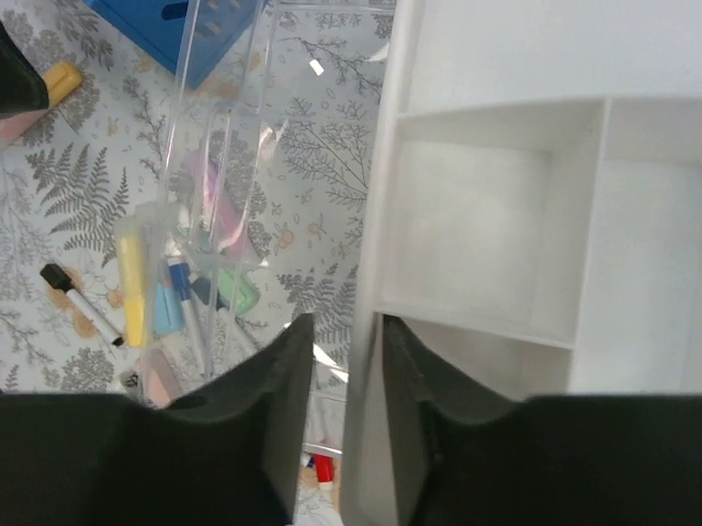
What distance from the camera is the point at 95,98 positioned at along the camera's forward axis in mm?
410

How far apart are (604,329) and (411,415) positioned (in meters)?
0.106

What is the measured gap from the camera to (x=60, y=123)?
416 millimetres

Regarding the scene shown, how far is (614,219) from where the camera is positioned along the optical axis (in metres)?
0.144

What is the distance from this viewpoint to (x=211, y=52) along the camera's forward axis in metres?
0.379

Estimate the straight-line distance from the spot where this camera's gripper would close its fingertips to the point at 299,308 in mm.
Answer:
228

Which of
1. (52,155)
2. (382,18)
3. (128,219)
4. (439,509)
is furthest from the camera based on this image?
(52,155)

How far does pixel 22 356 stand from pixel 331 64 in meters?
0.406

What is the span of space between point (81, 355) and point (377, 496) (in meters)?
0.377

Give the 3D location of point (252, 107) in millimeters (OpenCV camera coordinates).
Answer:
(-88, -143, 384)

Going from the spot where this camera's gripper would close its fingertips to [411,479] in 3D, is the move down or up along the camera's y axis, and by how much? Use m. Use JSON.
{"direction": "down", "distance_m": 0.018}

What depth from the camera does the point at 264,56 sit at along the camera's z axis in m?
0.383

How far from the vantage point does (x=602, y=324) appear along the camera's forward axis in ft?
0.472

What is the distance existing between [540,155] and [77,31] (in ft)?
1.537

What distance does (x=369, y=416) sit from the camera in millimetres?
139

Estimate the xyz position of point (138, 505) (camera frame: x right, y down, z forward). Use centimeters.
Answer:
(-1.7, 1.9, 3.4)

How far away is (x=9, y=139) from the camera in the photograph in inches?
16.50

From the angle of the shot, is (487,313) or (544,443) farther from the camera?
(487,313)

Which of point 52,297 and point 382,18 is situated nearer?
point 382,18

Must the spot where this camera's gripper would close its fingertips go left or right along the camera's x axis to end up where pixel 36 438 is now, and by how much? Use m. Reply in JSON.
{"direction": "left", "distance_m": 0.022}

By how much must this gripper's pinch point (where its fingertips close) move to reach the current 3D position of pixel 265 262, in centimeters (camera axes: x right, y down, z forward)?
(-7.3, -2.4, 22.9)

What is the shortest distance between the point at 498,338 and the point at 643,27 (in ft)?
0.365

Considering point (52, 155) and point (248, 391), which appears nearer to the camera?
point (248, 391)

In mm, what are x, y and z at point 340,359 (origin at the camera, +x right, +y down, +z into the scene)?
(-9, 78, 366)

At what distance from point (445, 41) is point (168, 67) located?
29.4cm

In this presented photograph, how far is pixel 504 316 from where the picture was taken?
145 mm

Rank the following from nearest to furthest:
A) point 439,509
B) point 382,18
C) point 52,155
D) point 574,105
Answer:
point 439,509 → point 574,105 → point 382,18 → point 52,155
